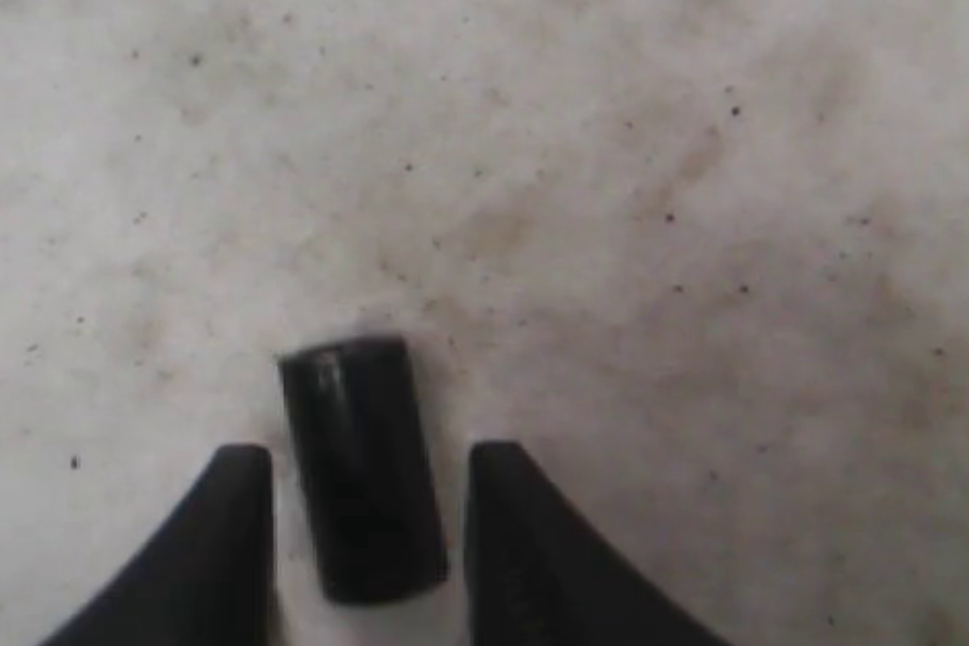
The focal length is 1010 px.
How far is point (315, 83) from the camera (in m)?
0.144
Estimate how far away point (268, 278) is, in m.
0.146
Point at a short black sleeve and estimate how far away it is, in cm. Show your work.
Location: (363, 473)
Endpoints: (340, 343), (389, 603)
Span in the image = sqrt((389 - 340)**2 + (603 - 343)**2) = 265 px
True span ~ 3.5 cm
Depth = focal length * true span / span in the image = 1010 * 3.5 / 265 = 13.3 cm
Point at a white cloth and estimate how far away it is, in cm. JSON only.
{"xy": [330, 34], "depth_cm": 14.4}
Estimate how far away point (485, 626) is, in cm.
10.7
